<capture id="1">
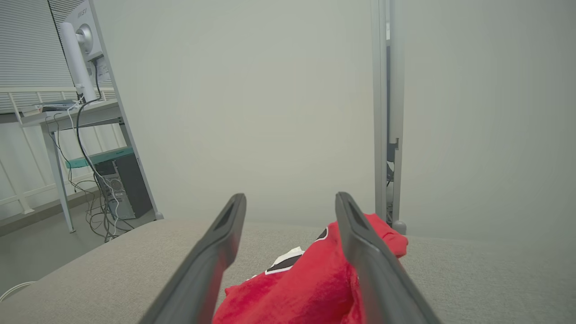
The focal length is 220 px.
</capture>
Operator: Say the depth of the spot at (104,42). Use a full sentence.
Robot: The spot at (104,42) has a depth from the camera of 82.1cm.
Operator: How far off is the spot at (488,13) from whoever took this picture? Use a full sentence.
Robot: In this image, the depth of the spot at (488,13) is roughly 46.7cm.
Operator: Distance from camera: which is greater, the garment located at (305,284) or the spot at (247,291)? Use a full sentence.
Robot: Of the garment located at (305,284) and the spot at (247,291), the one sitting further away is the spot at (247,291).
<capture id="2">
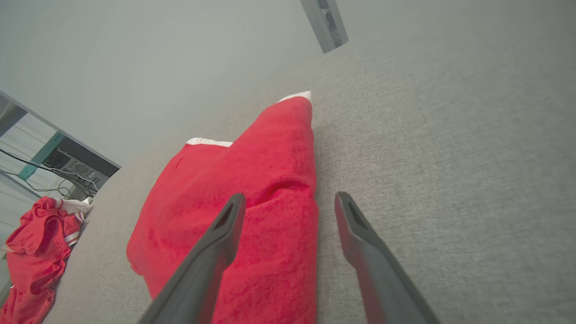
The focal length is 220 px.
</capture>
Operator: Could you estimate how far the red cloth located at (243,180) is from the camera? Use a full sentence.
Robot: From the viewpoint of this photo, the red cloth located at (243,180) is 14.2cm away.
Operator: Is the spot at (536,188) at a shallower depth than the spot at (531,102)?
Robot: yes
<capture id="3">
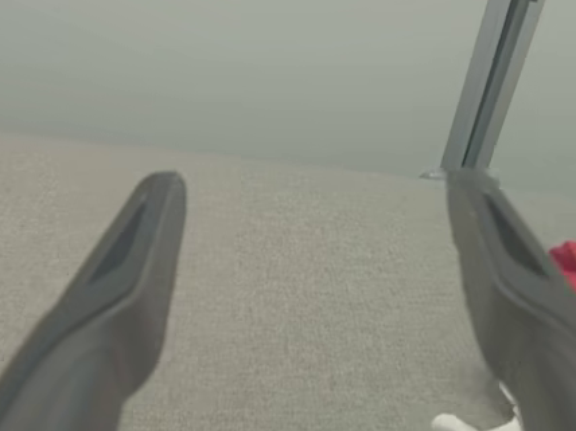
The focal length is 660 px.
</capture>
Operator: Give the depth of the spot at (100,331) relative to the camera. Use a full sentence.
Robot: The distance from the camera to the spot at (100,331) is 8.0cm.
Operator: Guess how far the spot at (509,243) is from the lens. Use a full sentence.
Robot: In this image, the depth of the spot at (509,243) is roughly 8.7cm.
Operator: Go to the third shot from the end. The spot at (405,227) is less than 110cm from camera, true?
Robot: yes
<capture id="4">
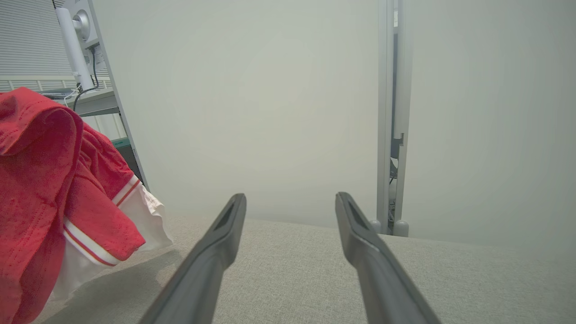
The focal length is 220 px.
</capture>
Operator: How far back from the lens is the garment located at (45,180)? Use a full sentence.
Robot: In this image, the depth of the garment located at (45,180) is roughly 20.3cm.
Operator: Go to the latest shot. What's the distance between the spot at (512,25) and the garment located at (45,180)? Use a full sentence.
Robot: As the crow flies, the spot at (512,25) to the garment located at (45,180) is 78.9cm.
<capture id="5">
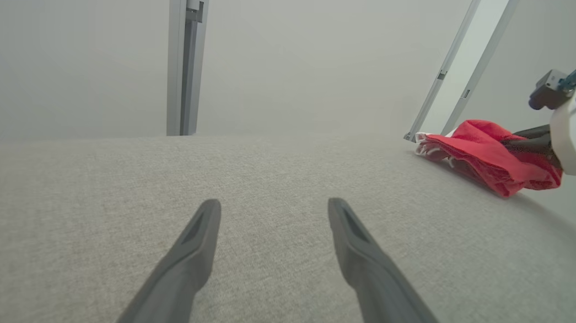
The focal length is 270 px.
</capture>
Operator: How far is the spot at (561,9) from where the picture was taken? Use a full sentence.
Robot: The camera sees the spot at (561,9) at a depth of 78.3cm.
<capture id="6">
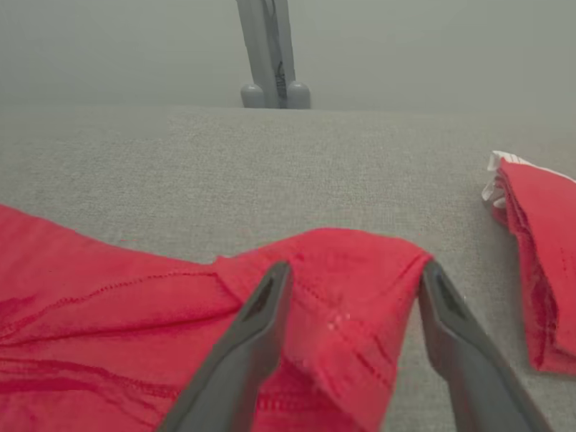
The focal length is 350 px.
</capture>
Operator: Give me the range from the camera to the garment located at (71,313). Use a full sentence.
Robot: The camera is separated from the garment located at (71,313) by 19.1cm.
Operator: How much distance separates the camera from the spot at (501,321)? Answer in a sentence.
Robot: The camera's distance to the spot at (501,321) comes out to 19.1cm.
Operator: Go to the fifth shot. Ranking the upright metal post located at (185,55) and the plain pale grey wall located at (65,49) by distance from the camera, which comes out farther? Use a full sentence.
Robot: Of the upright metal post located at (185,55) and the plain pale grey wall located at (65,49), the one farther from the camera is the upright metal post.
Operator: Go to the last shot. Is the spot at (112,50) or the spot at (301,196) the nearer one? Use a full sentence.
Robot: The spot at (112,50) and the spot at (301,196) differ in depth, and the closer of them is the spot at (301,196).
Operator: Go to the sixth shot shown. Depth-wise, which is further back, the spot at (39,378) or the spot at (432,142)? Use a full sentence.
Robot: Of the spot at (39,378) and the spot at (432,142), the one farther from the camera is the spot at (432,142).
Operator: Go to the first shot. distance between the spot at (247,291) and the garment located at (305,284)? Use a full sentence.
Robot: The real-world distance between the spot at (247,291) and the garment located at (305,284) is approximately 7.8cm.
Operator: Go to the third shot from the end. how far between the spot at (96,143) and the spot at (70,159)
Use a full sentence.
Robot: Between the spot at (96,143) and the spot at (70,159), the distance is 5.6cm.
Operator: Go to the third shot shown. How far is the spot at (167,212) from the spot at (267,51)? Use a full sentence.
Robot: A straight line from the spot at (167,212) to the spot at (267,51) would be 64.1cm long.
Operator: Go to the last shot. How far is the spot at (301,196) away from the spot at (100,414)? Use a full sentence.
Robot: The spot at (301,196) and the spot at (100,414) sit about 17.3cm from each other.
